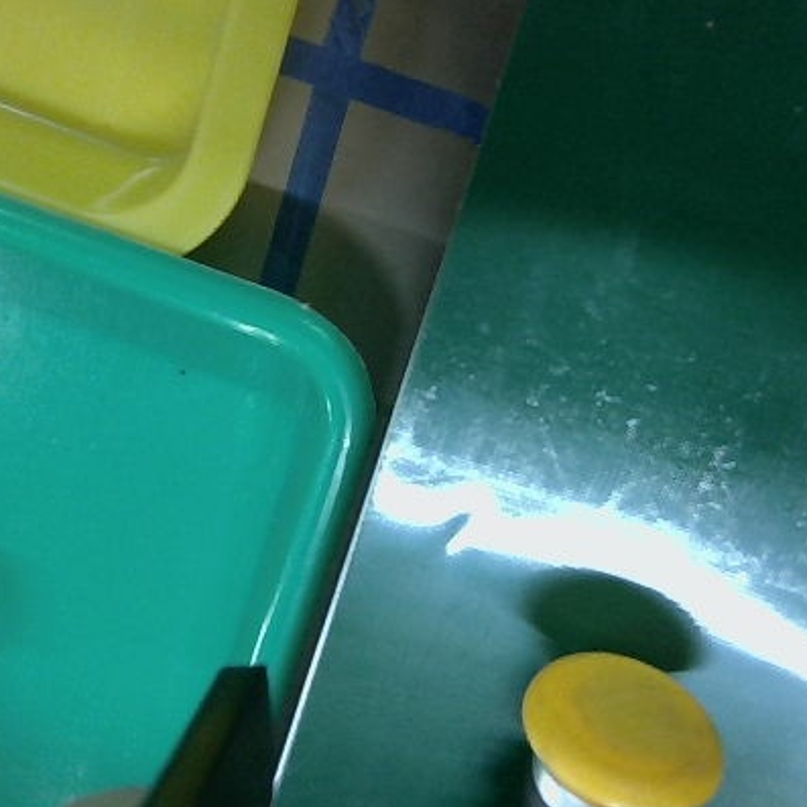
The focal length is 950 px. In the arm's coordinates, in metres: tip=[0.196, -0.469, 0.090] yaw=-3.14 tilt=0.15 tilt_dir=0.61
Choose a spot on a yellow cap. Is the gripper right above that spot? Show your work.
Yellow cap: pixel (625, 732)
Going straight down, the gripper lands at: (559, 597)
Offset right in the picture ≈ 0.013 m
Offset up in the picture ≈ -0.018 m
Picture right, in the arm's axes = (cos(yaw), sin(yaw)) = (cos(-3.14), sin(-3.14)) = (-1.000, -0.002)
Picture up, in the arm's axes = (-sin(yaw), cos(yaw)) = (0.002, -1.000)
Move = offset right × picture right + offset up × picture up = 0.013 × (-1.000, -0.002) + (-0.018) × (0.002, -1.000) = (-0.013, 0.018) m
Goal = tip + move = (0.196, -0.469) + (-0.013, 0.018) = (0.183, -0.451) m
Length of the move = √((-0.013)² + 0.018²) = 0.022 m
Lined up (within 0.02 m)? 0.022 ≥ 0.02, so no
